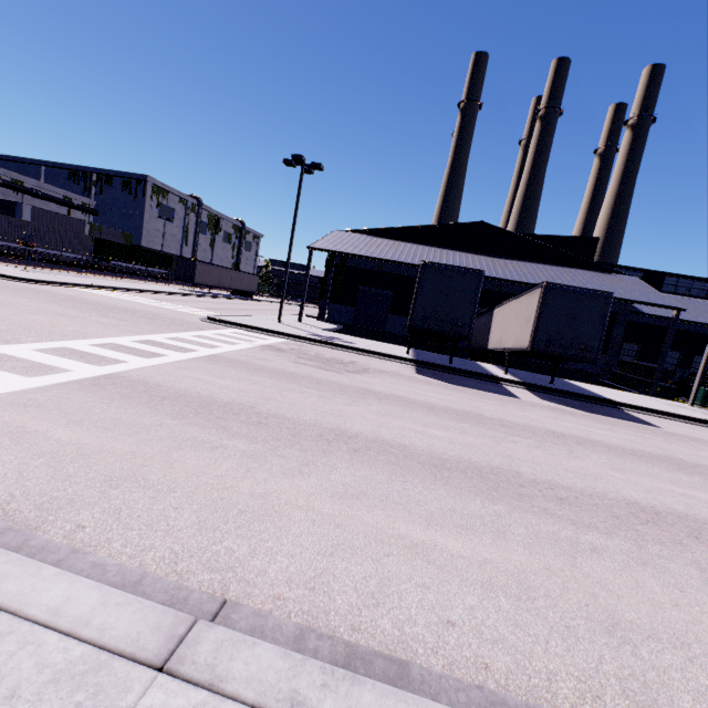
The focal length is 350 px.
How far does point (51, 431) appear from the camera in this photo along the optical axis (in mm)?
4613

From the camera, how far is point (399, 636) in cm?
263

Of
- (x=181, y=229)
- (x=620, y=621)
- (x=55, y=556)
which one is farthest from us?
(x=181, y=229)

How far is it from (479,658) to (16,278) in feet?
93.0

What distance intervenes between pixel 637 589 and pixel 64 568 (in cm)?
526

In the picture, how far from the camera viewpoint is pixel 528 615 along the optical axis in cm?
306

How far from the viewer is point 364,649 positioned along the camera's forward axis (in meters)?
2.41

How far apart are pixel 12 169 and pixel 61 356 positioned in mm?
80084

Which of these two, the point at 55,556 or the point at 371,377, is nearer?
the point at 55,556

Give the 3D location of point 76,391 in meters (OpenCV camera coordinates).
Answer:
(-4.80, 0.64, 6.13)

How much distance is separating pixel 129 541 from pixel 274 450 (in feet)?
7.72

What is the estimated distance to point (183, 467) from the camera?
436 cm

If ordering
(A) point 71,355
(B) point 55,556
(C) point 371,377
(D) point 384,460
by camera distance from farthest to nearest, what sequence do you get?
(C) point 371,377 > (A) point 71,355 > (D) point 384,460 > (B) point 55,556

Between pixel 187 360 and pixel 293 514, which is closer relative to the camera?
pixel 293 514

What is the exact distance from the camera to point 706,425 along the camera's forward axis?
1488 centimetres

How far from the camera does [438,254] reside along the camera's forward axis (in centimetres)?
2688

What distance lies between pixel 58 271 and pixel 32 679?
4138cm

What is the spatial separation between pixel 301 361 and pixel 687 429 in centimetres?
1479

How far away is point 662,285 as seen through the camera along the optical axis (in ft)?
114

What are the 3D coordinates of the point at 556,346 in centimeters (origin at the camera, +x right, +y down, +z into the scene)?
(816, -29, 1423)

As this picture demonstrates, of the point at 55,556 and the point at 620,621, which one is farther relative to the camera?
the point at 620,621

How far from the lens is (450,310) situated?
14.7 meters

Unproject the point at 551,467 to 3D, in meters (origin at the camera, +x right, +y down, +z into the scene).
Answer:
(3.76, 2.16, 6.74)
